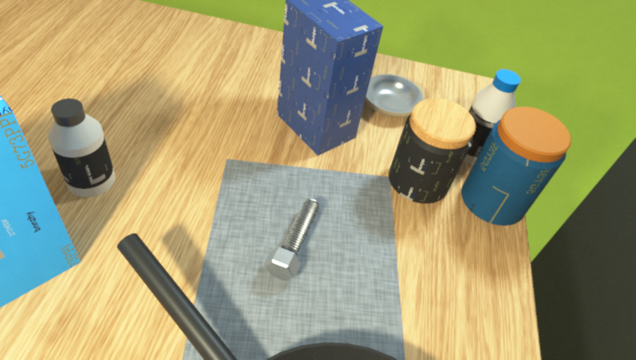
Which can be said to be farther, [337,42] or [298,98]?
[298,98]

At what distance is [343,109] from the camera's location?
2.057 ft

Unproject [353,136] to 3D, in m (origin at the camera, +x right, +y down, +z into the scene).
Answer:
(0.050, -0.061, 0.688)

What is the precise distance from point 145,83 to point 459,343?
547mm

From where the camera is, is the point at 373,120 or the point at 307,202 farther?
the point at 373,120

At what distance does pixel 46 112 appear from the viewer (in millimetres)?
656

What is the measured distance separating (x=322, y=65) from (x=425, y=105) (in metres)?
0.129

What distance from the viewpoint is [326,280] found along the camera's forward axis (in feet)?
1.770

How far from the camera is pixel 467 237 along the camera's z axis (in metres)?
0.603

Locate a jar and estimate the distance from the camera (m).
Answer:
(431, 150), 0.556 m

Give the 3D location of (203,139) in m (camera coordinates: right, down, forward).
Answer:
(-0.153, -0.055, 0.658)

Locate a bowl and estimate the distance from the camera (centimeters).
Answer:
[393,95], 76.4 centimeters

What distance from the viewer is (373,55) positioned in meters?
0.589

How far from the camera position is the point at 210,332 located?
1.416 feet

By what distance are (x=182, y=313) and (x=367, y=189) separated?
292mm

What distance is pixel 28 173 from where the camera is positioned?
0.404 m

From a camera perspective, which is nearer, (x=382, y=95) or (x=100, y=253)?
(x=100, y=253)

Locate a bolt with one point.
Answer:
(286, 256)

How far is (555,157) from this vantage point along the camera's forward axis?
53.0 cm

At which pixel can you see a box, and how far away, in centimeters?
(325, 70), 56.8 centimeters

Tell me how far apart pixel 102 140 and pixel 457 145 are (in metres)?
0.395
